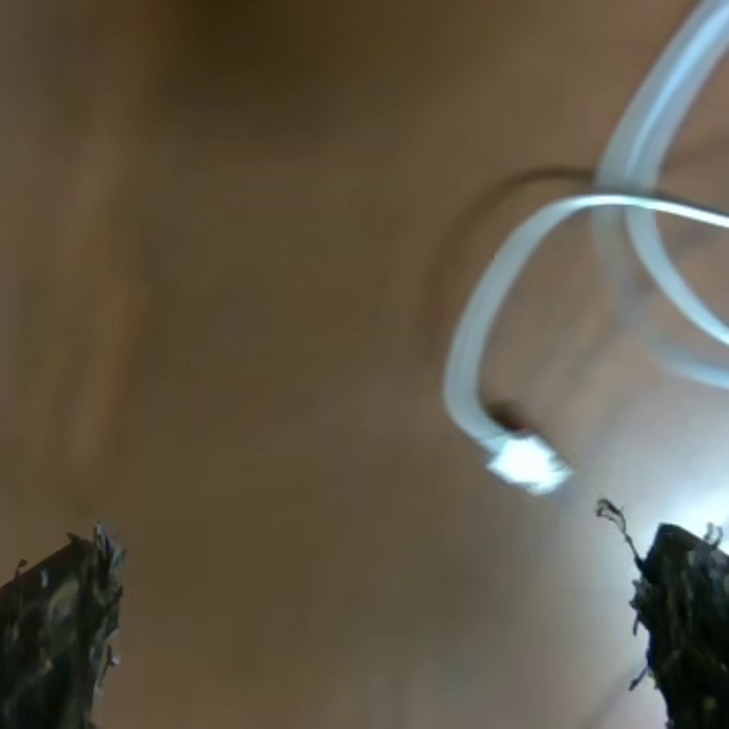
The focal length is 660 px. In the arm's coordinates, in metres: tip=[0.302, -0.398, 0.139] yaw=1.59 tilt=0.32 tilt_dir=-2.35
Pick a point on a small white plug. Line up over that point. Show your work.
Small white plug: pixel (523, 464)
Where the gripper would land: (453, 380)
Gap right in the image ≈ 0.025 m
Gap up in the image ≈ -0.029 m
Image right, in the arm's axes = (cos(yaw), sin(yaw)) = (cos(1.59), sin(1.59)) = (-0.019, 1.000)
Image up, in the arm's axes = (-sin(yaw), cos(yaw)) = (-1.000, -0.019)
Move = gap right × image right + gap up × image up = 0.025 × (-0.019, 1.000) + (-0.029) × (-1.000, -0.019) = (0.029, 0.026) m
Goal = tip + move = (0.302, -0.398) + (0.029, 0.026) = (0.331, -0.372) m
Distance to move = √(0.029² + 0.026²) = 0.039 m
Lined up before moving (within 0.02 m)? 0.039 ≥ 0.02, so no
